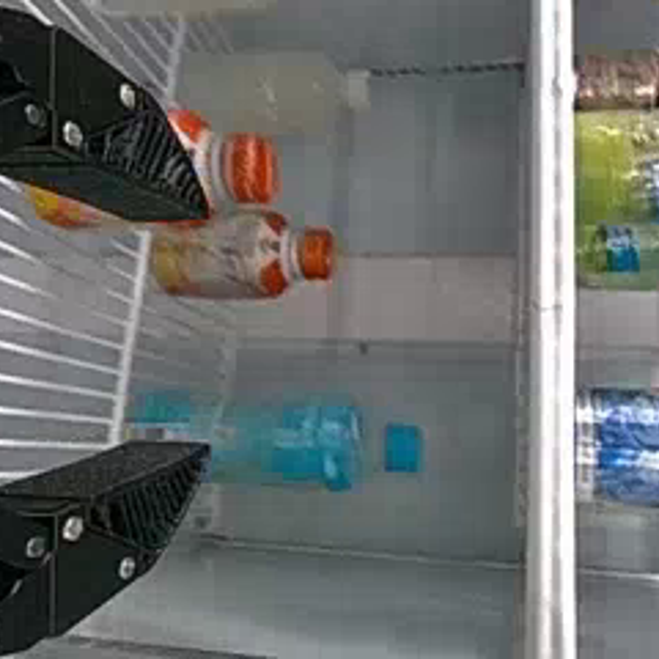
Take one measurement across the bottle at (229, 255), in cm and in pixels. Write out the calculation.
Actual size ≈ 13.2 cm
Edge pixels: (152, 255), (333, 255)
Size in pixels = 333 − 152 = 181 px
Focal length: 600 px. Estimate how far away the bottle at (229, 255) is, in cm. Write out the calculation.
Depth = focal length × actual size / size in pixels = 600 × 13.2 / 181 = 43.8 cm
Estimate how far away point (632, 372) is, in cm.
53.7
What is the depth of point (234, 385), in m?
0.581
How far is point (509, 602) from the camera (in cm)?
37.4
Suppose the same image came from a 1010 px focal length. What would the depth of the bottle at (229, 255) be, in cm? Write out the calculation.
Depth = focal length × actual size / size in pixels = 1010 × 13.2 / 181 = 73.7 cm
